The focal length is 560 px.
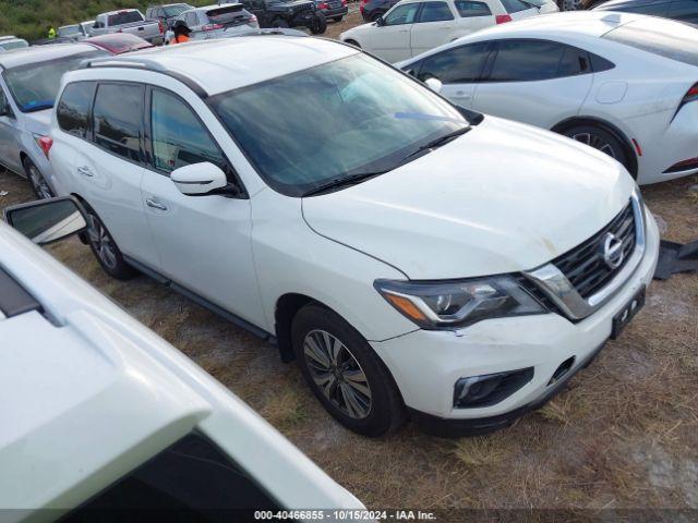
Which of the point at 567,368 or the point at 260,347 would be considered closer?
the point at 567,368

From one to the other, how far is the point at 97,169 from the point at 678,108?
14.1 ft

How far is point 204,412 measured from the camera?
1113 mm

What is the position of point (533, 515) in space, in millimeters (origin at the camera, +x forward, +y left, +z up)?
(2289, -759, -1045)

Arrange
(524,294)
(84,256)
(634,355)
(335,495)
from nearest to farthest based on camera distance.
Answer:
(335,495) → (524,294) → (634,355) → (84,256)

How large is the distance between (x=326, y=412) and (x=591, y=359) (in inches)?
53.0

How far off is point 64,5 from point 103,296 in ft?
146

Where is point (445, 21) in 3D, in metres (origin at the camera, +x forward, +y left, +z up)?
(9.87, -1.71, 4.25)

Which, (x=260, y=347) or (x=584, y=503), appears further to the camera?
(x=260, y=347)

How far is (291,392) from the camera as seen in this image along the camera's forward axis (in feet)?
10.3

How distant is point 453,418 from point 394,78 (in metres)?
2.29

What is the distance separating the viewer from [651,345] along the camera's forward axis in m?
3.10

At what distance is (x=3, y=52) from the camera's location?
25.1 ft

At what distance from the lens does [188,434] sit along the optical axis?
1079 millimetres

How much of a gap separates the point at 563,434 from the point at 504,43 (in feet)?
12.8

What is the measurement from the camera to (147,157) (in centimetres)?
346

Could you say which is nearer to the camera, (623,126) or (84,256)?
(623,126)

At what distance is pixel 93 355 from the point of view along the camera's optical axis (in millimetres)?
1127

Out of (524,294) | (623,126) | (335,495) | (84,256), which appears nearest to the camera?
(335,495)

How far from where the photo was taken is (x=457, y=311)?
219 cm

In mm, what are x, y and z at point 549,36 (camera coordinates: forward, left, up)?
(4918, -1765, 1986)

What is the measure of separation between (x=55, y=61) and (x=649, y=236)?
22.3 feet

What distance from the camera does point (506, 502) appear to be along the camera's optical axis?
236 cm
